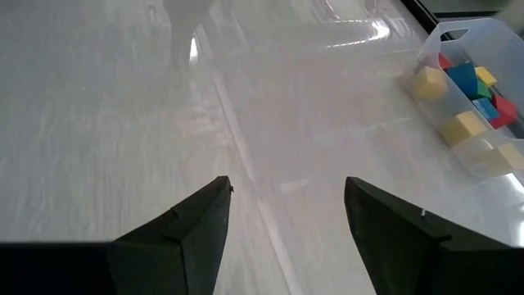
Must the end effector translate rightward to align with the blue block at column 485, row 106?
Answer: Yes
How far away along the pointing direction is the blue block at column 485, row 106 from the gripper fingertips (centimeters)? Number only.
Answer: 24.6
